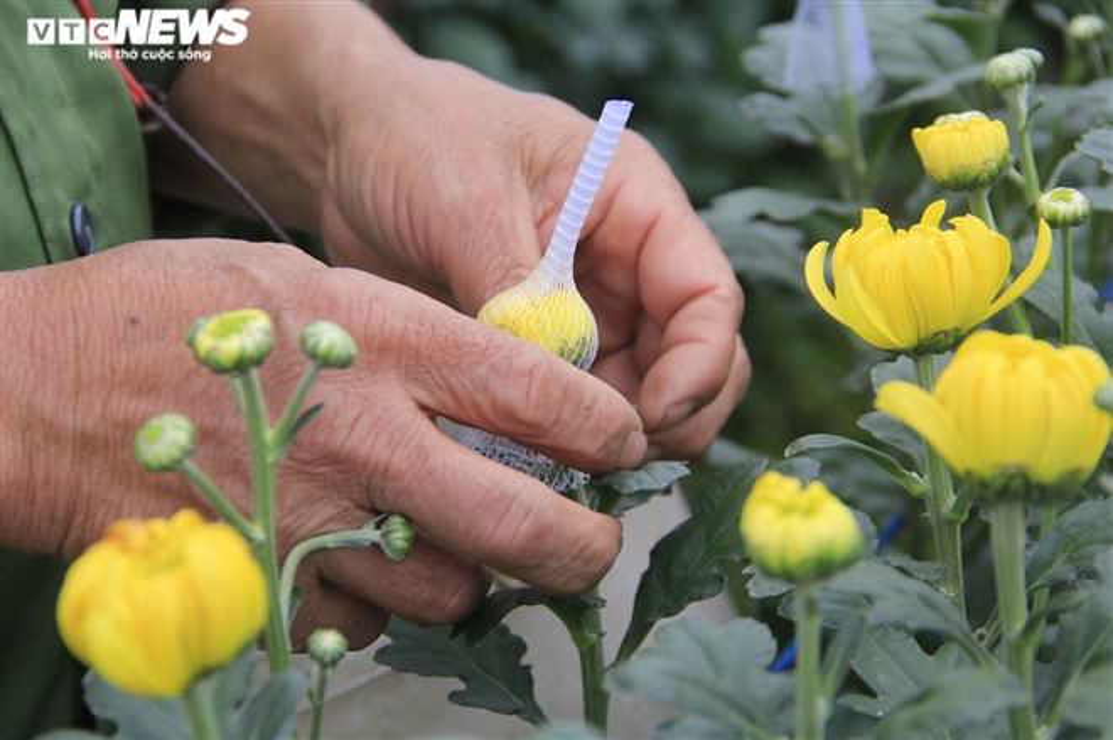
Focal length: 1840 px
Prompt: Estimate, in the real 3D scene, the distance from the green leaf @ x=692, y=553 to the plastic mesh tube @ x=555, y=302. Answer in a sentence.
Response: A string stretched from the green leaf @ x=692, y=553 to the plastic mesh tube @ x=555, y=302 would measure 97 millimetres.

Prompt: Can you tell how far point x=34, y=179 is from the camera? Answer in a sentence.
Response: The camera sees point x=34, y=179 at a depth of 724 millimetres.

Prompt: Between the green leaf @ x=692, y=553 and the yellow chrysanthemum flower @ x=919, y=278, which is nearer the lens? Answer in a sentence.
Response: Between the green leaf @ x=692, y=553 and the yellow chrysanthemum flower @ x=919, y=278, the nearer to the camera turns out to be the yellow chrysanthemum flower.

